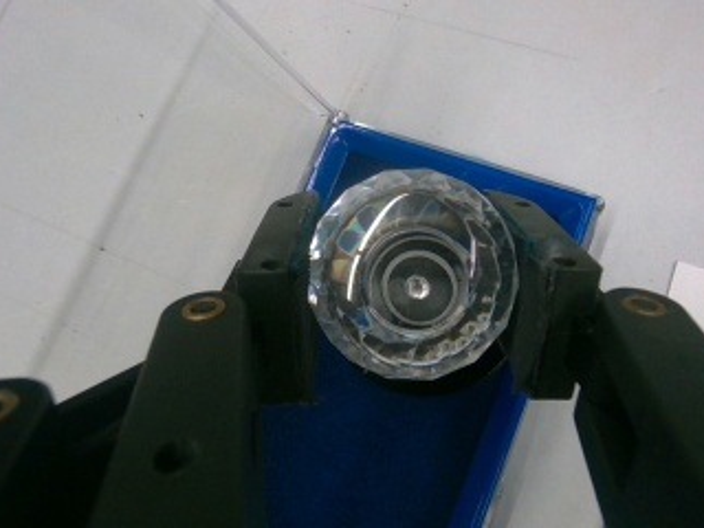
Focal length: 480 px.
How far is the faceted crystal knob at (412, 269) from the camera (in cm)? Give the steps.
True size ≈ 4.3 cm
Edge pixels: (412, 172), (412, 379)
Size in the image = 379 − 172 = 207 px
Distance = focal length × true size / size in the image = 480 × 4.3 / 207 = 10.0 cm
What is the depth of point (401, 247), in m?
0.099
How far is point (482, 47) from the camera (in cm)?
16.4
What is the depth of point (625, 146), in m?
0.149
